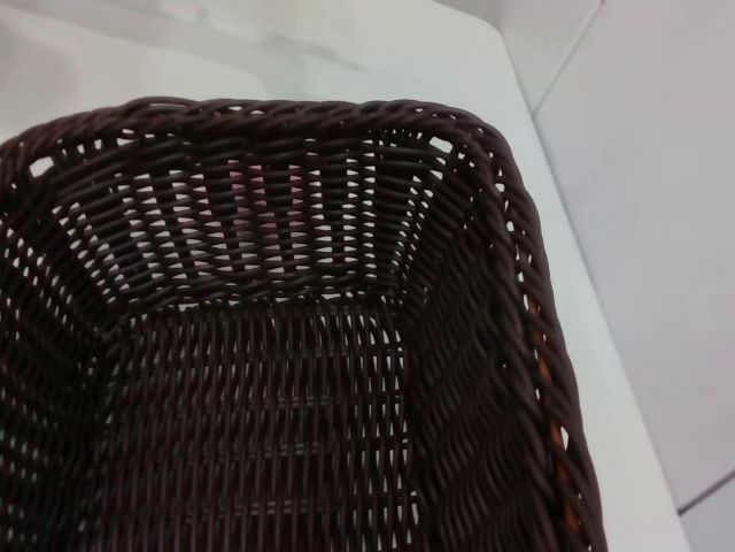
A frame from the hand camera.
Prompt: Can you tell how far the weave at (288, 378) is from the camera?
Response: 38.3 centimeters

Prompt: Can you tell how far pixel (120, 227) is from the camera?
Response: 34.8 centimeters

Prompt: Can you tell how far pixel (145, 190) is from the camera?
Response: 34.2 centimeters

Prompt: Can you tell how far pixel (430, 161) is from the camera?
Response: 34.7 centimeters

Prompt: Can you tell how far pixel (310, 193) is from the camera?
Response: 36.0 centimeters

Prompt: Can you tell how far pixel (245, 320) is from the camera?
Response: 40.2 centimeters

